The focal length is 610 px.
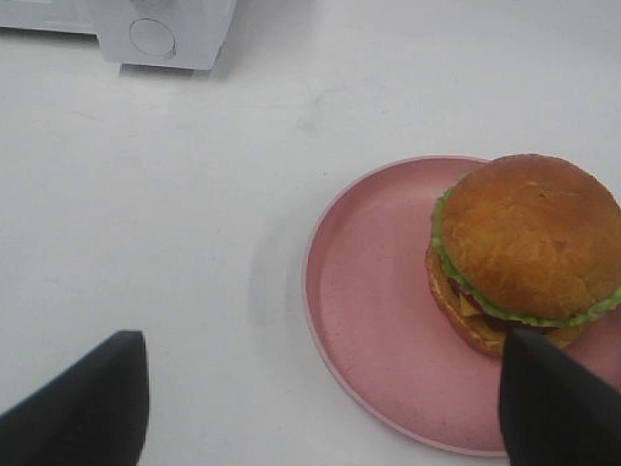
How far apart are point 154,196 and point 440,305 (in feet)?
0.729

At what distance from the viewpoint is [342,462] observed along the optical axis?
0.347 m

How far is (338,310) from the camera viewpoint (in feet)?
1.297

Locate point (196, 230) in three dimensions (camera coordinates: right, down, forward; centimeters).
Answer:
(-8.1, -0.2, 43.8)

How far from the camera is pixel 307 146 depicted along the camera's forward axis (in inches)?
19.16

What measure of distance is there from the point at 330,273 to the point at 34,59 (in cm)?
33.9

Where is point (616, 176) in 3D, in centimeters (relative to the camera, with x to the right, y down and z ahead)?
(23.8, -4.4, 47.2)

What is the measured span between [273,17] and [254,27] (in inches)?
0.90

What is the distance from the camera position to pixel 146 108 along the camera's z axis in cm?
50.9

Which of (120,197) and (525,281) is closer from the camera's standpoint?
(525,281)

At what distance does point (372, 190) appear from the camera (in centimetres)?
43.5

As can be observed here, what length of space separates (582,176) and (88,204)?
33.3cm

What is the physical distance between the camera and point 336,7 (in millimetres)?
594

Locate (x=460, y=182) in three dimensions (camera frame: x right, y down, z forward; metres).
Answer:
(0.091, -0.031, 0.370)

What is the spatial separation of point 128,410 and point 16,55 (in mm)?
525

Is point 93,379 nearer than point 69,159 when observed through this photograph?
Yes

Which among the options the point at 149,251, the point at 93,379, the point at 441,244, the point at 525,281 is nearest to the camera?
the point at 93,379

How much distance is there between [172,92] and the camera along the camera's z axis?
0.520 meters

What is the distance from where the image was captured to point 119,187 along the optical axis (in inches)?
18.11

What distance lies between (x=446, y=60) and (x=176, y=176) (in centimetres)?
26.7

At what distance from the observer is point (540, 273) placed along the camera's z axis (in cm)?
31.8

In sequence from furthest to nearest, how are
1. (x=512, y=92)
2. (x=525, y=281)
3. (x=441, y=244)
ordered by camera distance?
1. (x=512, y=92)
2. (x=441, y=244)
3. (x=525, y=281)

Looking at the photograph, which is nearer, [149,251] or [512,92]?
[149,251]
